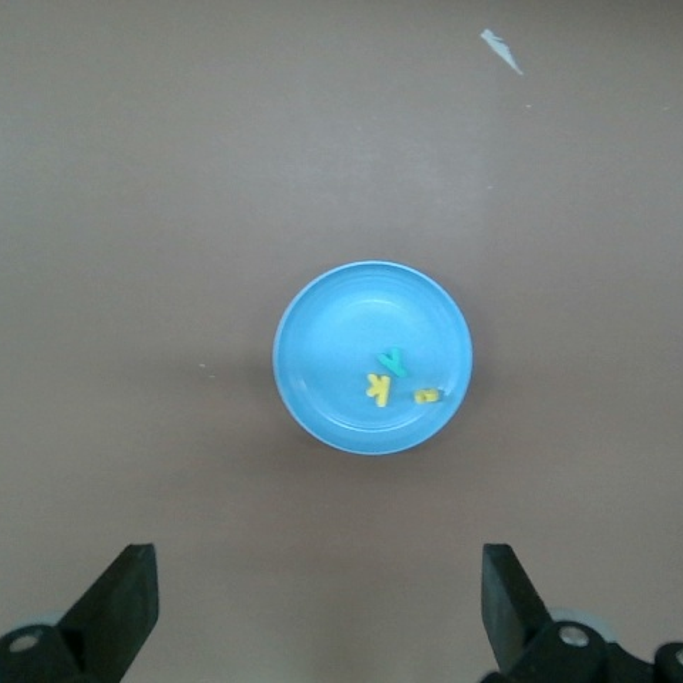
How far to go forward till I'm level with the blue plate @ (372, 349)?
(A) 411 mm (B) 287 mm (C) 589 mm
A
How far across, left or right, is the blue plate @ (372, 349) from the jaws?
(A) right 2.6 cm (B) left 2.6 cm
A
